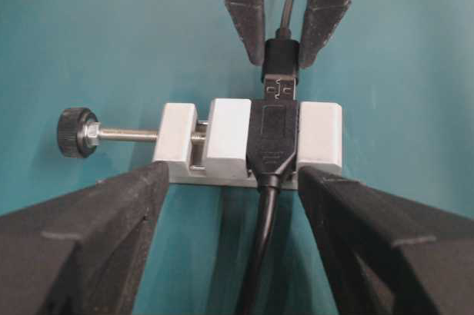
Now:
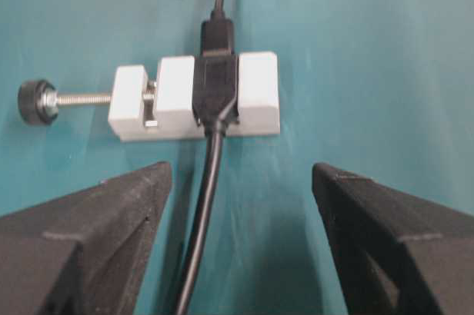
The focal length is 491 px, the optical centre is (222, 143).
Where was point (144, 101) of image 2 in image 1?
[192, 142]
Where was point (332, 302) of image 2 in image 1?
out of view
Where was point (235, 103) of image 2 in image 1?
[293, 158]
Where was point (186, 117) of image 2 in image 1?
[238, 166]
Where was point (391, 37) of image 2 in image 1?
[461, 94]
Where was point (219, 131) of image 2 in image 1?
[275, 187]
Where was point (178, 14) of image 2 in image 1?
[231, 48]
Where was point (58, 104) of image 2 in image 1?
[99, 137]
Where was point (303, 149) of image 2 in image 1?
hidden
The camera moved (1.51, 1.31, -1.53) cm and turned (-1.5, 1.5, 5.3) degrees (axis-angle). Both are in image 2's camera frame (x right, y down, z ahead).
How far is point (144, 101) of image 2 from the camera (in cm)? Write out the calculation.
Match in image 1: (192, 142)
Lens distortion: small
Corrected for the turn = (192, 142) rotated by (1.5, -1.5, -5.3) degrees = (179, 133)
Shift in x = 179 − 144 = 35 px
Pixels from centre = 179 − 222 = -43 px
Depth = (focal length × move right − pixels from centre × move ahead) / shift = (491 × 1.51 − (-43) × (-1.53)) / 35 = (741.41 − 65.79) / 35 = 675.62 / 35 = 19.3 cm
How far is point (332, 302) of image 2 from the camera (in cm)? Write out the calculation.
Match in image 1: out of view, so can't triangulate
Estimated depth ≈ 16.3 cm
